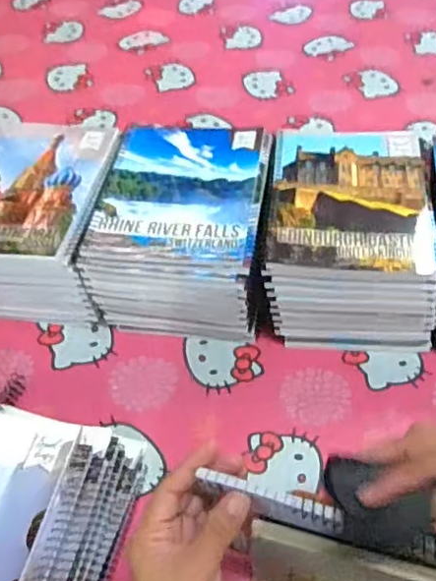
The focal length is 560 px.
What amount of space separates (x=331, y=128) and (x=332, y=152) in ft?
0.840

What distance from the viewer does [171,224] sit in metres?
0.534

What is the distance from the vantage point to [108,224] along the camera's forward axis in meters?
0.535

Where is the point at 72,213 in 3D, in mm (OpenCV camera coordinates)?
(-136, -71, 551)

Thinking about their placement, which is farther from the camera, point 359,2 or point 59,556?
point 359,2

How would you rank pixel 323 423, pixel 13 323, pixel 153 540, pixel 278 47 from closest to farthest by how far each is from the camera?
1. pixel 153 540
2. pixel 323 423
3. pixel 13 323
4. pixel 278 47

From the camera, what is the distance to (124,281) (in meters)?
0.543

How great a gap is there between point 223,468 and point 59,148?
41.7cm

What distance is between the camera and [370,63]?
928mm

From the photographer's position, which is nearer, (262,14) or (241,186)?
(241,186)

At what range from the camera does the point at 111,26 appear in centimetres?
106.2

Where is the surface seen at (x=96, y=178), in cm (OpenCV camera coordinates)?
(-11.9, -11.0, 58.4)

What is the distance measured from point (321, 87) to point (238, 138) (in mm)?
350

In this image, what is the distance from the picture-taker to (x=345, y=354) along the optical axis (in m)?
0.561

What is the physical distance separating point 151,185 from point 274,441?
0.277 meters

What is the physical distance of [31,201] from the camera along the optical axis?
57.4cm

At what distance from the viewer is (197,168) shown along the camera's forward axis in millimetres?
585

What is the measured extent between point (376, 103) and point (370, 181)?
364mm

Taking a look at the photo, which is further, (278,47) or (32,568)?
(278,47)

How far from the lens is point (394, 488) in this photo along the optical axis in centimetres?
29.1

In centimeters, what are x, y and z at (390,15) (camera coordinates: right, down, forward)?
(31.2, -49.3, 103.3)

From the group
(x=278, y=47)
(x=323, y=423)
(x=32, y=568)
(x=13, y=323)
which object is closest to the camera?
(x=32, y=568)

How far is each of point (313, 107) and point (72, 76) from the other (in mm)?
399
